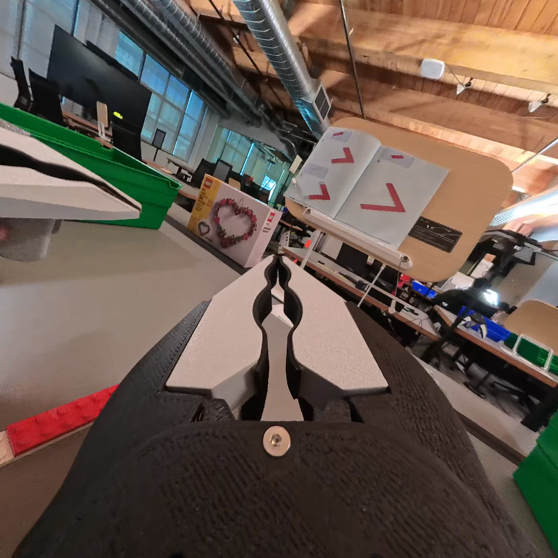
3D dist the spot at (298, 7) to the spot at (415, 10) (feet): 5.2
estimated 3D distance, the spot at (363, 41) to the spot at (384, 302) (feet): 11.2
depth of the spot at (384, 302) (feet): 5.1
